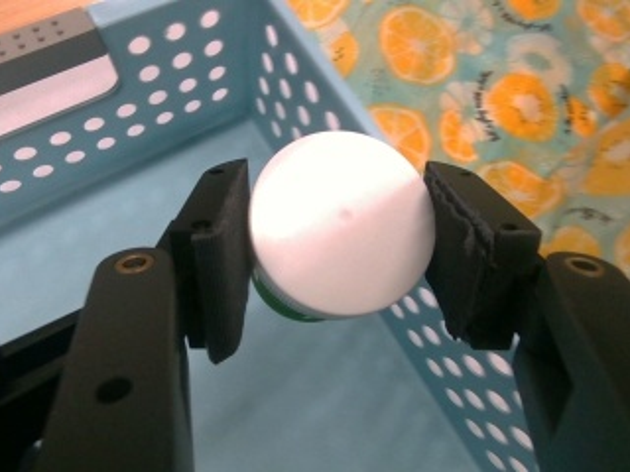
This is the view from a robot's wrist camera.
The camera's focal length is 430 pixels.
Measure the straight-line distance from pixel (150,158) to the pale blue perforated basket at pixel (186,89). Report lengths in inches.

approx. 1.7 inches

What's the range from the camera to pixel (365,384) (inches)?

approx. 7.9 inches

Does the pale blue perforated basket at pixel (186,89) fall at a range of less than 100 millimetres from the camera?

no

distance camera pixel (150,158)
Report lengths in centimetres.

approx. 21.7 centimetres

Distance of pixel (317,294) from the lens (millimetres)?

approx. 78 millimetres

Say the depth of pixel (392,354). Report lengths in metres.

approx. 0.207 metres

